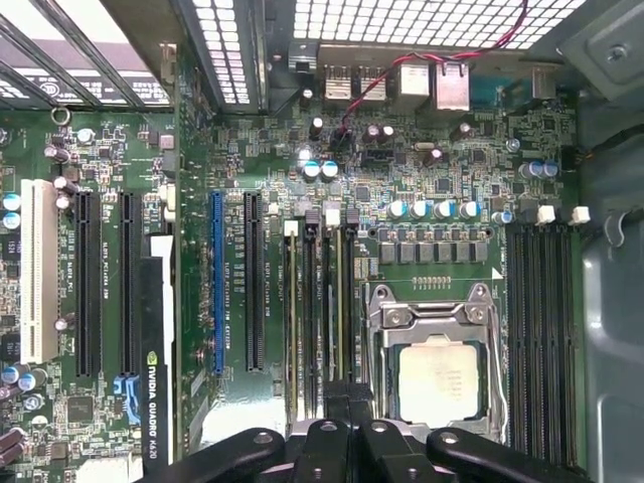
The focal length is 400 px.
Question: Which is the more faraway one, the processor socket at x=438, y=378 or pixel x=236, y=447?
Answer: processor socket at x=438, y=378

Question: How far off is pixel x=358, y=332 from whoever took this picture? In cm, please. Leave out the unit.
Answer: 21.1

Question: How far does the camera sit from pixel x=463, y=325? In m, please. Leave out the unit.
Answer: 0.213

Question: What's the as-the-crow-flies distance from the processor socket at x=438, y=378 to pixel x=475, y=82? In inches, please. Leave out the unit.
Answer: 6.2

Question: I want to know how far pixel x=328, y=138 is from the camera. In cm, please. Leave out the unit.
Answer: 21.3

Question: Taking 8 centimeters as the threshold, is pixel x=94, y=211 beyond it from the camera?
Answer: yes

